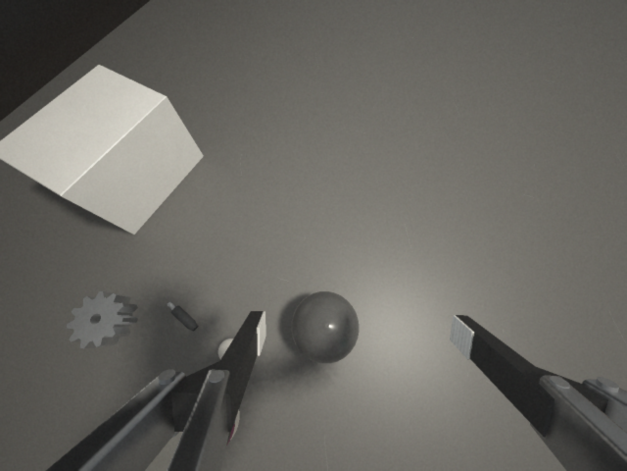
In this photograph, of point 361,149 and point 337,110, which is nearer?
point 361,149

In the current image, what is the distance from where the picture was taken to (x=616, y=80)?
41.9cm

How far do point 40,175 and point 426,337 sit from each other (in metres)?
0.41

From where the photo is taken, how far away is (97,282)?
28.5cm

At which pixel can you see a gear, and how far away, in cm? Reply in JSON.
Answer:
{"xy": [109, 324], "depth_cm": 24.7}

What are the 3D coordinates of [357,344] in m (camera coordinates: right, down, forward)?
(0.048, 0.120, 0.265)

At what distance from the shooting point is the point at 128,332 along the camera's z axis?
0.26 m

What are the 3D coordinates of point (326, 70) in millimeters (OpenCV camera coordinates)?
(23, -284, 417)

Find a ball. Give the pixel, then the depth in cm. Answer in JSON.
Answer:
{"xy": [324, 327], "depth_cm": 20.9}

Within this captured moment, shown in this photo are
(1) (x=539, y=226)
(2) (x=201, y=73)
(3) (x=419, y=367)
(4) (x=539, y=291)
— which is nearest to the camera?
(3) (x=419, y=367)

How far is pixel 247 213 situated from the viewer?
0.32 metres

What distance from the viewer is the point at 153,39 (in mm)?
438

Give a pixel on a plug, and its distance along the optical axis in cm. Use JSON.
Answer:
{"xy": [182, 316], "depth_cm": 26.3}

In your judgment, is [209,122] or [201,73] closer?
[209,122]

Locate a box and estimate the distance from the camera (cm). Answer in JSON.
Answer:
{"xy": [106, 147], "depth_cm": 23.3}

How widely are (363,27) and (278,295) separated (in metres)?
0.51

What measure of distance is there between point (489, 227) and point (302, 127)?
0.977 feet

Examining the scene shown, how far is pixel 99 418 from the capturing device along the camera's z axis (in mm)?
238

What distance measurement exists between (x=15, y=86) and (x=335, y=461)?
752 mm

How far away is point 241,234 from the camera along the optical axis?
12.16 inches

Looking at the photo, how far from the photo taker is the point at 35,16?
0.41 meters
